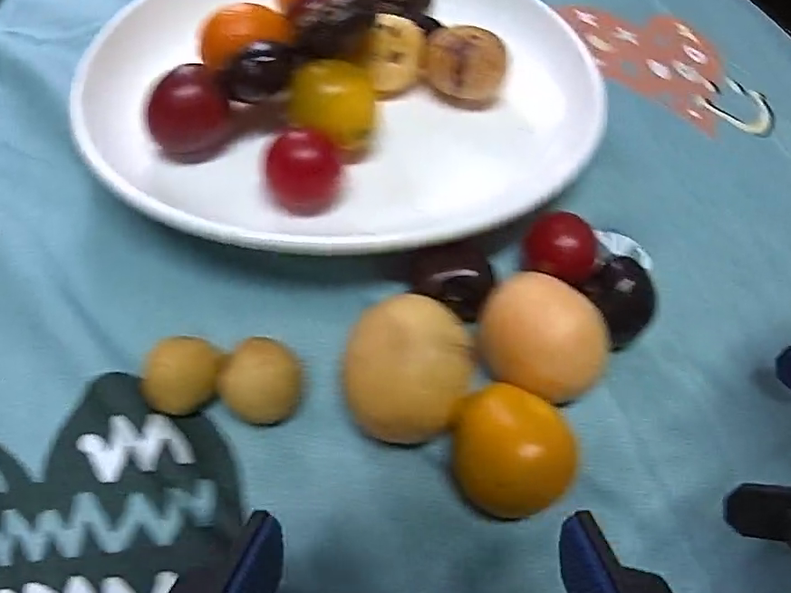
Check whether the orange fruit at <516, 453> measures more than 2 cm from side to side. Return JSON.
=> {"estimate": true}
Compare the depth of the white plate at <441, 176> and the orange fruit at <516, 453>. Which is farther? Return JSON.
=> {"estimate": "white plate"}
